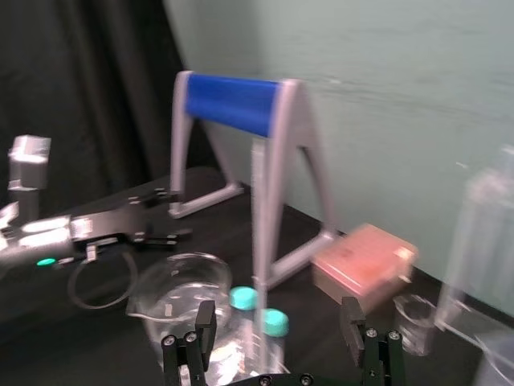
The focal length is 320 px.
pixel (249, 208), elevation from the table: 0.0 cm
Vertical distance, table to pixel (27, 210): 17.8 cm
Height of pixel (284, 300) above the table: 0.0 cm
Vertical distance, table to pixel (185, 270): 9.9 cm
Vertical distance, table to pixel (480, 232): 13.3 cm
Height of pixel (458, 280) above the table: 6.9 cm
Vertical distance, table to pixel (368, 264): 5.4 cm
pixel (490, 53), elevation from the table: 26.3 cm
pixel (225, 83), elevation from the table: 26.3 cm
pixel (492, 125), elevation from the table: 14.9 cm
